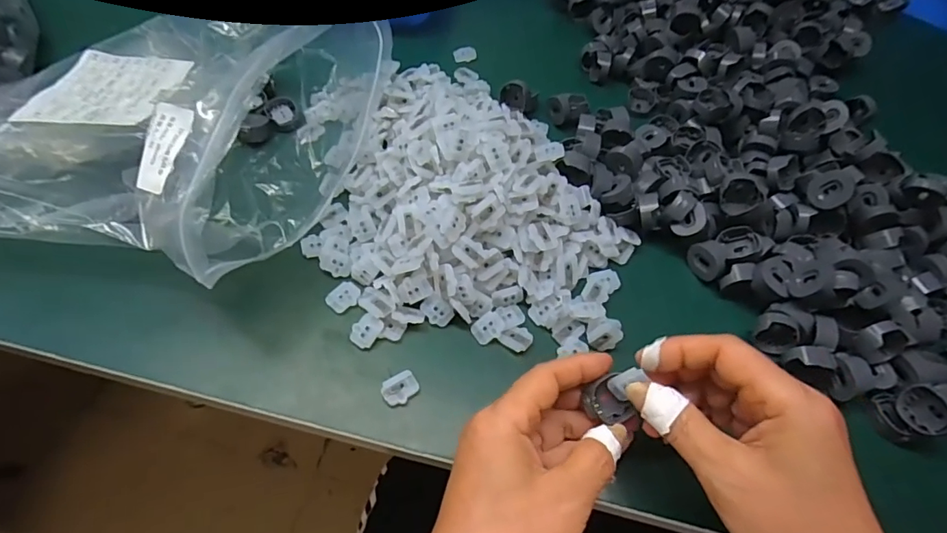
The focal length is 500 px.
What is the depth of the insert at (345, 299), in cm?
34.1
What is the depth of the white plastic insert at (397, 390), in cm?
30.7
